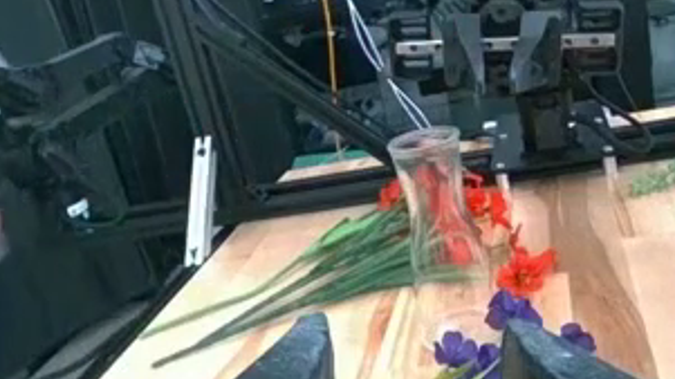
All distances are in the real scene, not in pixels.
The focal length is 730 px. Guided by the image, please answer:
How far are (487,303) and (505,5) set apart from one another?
0.24m

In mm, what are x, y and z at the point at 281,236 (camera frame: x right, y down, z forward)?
(-58, 51, 772)

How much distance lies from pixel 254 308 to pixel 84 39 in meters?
2.32

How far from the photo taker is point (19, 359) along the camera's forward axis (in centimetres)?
251.9

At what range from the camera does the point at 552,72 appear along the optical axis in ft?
1.86

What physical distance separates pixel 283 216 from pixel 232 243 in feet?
0.25

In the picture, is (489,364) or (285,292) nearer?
(489,364)

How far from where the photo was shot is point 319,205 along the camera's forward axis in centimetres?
82.1

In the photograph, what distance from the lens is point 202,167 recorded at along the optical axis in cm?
79.1

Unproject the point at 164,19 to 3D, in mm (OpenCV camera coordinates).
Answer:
(-180, -178, 775)

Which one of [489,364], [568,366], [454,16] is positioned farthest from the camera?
[454,16]

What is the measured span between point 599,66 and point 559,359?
1.759 ft

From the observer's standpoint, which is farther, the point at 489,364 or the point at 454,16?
the point at 454,16

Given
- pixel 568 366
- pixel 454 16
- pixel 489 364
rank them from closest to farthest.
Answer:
pixel 568 366
pixel 489 364
pixel 454 16

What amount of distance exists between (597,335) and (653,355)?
4.1cm

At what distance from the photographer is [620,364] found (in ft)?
1.36

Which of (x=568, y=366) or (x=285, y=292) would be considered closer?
(x=568, y=366)

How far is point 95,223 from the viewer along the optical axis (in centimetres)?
92.4

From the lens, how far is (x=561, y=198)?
0.68 m

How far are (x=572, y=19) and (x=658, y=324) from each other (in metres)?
0.25

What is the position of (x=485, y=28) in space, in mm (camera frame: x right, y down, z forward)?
(119, -128, 581)

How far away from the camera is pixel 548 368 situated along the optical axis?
3.30 inches

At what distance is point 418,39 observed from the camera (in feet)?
1.97
